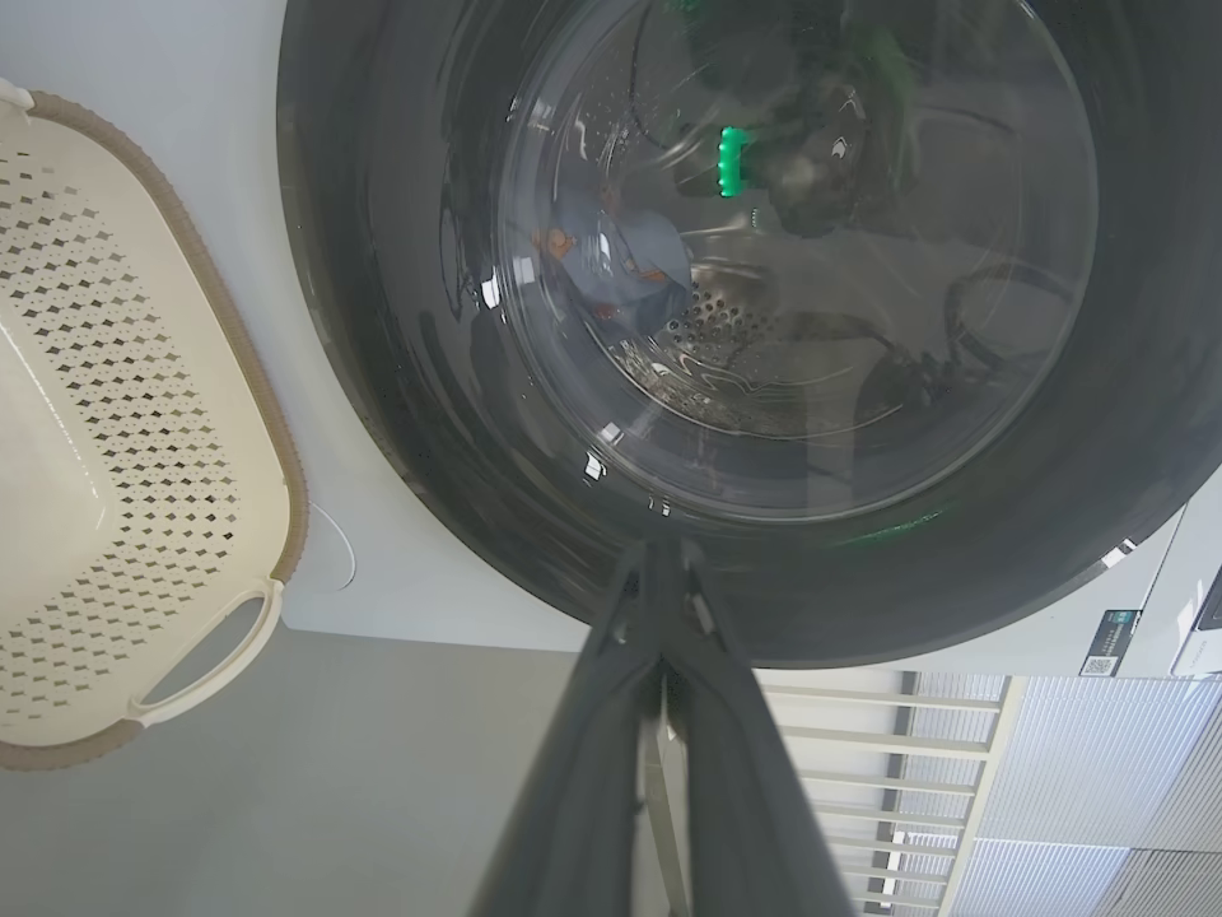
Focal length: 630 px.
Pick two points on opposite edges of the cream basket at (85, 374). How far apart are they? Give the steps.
True span ≈ 31.0 cm
Opposite edges: (85, 111), (85, 759)
Span in the image = 759 - 111 = 648 px
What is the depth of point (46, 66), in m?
0.314
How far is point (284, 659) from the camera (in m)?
0.539
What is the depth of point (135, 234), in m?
0.330
